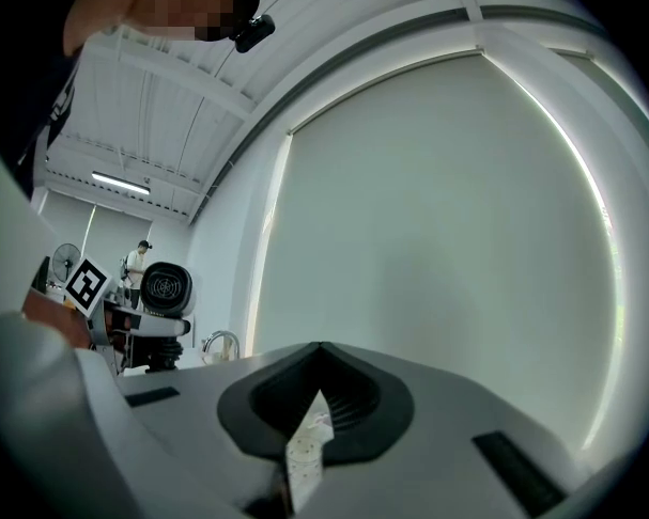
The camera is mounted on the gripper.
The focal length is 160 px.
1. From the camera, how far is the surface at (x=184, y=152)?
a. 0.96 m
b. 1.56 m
b. 1.56 m
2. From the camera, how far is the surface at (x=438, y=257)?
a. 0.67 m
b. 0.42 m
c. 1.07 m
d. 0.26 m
b. 0.42 m
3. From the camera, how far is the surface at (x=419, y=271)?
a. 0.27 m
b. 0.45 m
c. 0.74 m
b. 0.45 m
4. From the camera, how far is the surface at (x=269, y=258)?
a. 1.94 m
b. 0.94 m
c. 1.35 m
b. 0.94 m
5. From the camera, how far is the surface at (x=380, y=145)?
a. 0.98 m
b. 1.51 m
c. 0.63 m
c. 0.63 m
